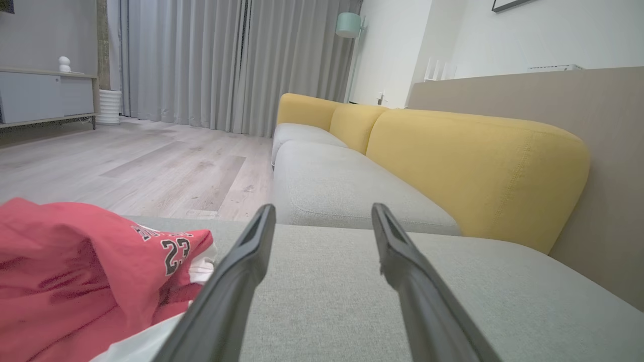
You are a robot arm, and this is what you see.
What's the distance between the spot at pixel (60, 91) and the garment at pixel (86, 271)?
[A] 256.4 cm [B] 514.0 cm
A
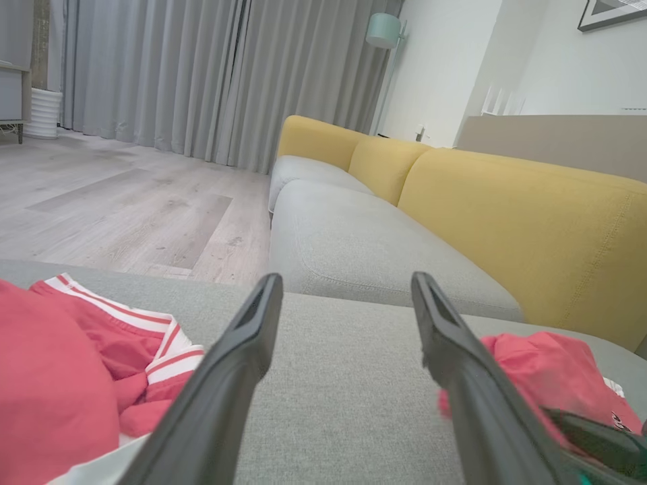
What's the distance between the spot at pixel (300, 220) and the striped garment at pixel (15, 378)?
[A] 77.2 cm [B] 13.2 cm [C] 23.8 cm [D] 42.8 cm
A
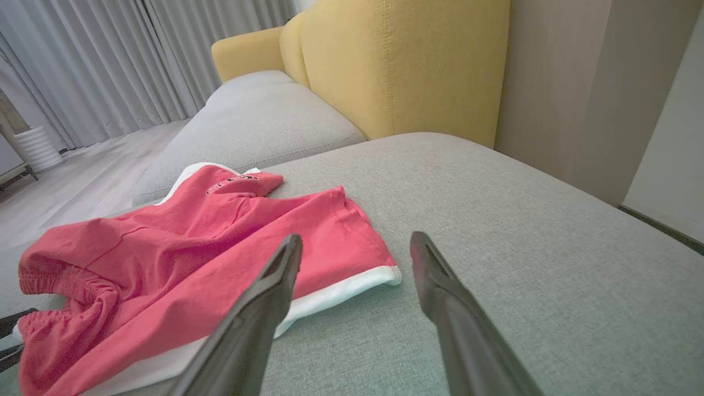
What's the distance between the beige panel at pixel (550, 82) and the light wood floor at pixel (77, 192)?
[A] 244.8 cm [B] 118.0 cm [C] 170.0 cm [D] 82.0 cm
A
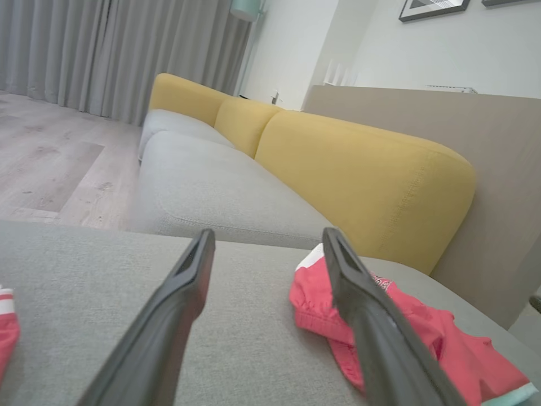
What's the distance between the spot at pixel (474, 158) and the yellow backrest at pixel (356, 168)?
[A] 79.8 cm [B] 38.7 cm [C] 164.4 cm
B
